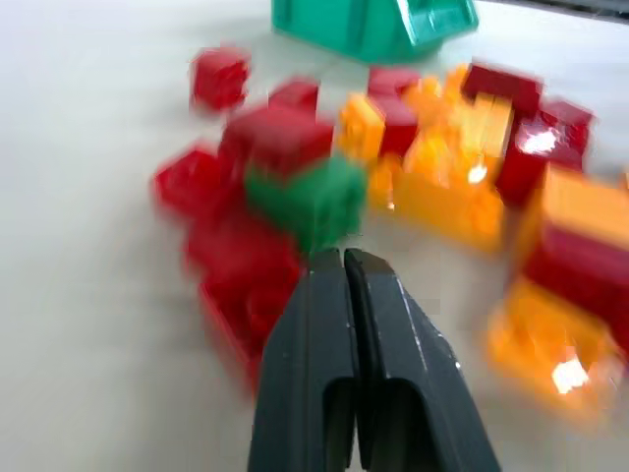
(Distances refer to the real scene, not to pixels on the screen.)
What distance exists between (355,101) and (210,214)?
0.086 metres

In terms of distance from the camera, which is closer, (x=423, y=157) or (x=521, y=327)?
(x=521, y=327)

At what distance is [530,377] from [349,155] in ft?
0.351

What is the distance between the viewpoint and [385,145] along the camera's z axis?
0.560 feet

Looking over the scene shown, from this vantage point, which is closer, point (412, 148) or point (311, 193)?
point (311, 193)

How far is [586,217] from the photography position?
13.5 cm

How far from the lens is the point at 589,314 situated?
11.7 cm

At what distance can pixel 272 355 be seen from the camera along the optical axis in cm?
6.2

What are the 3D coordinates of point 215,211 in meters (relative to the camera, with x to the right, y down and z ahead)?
(-0.036, -0.009, 0.140)

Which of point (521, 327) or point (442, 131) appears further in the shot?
point (442, 131)

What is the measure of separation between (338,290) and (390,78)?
177 millimetres

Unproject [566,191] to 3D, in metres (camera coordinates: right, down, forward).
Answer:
(0.098, -0.018, 0.149)

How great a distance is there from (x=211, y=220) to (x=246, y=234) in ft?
0.048

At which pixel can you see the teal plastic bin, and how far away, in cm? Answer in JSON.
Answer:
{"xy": [379, 25], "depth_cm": 29.8}

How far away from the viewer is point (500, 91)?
8.51 inches

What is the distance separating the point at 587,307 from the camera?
11.7cm

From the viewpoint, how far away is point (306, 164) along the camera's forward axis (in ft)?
0.449

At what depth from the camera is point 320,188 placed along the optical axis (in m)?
0.132
